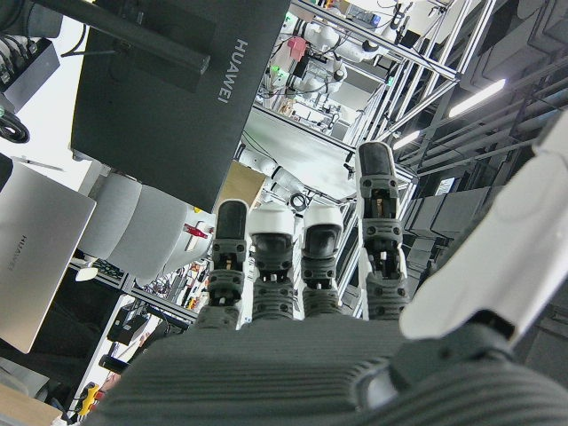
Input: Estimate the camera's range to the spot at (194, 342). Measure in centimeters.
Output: It's 10.6 centimeters away.
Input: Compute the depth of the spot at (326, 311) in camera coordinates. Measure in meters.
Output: 0.207 meters or so.
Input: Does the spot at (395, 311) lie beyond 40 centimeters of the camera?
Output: nope
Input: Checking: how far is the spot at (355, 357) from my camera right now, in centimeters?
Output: It's 9.6 centimeters away.
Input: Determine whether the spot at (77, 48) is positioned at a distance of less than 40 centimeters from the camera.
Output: nope
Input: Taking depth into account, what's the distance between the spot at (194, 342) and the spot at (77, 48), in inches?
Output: I get 33.6 inches.
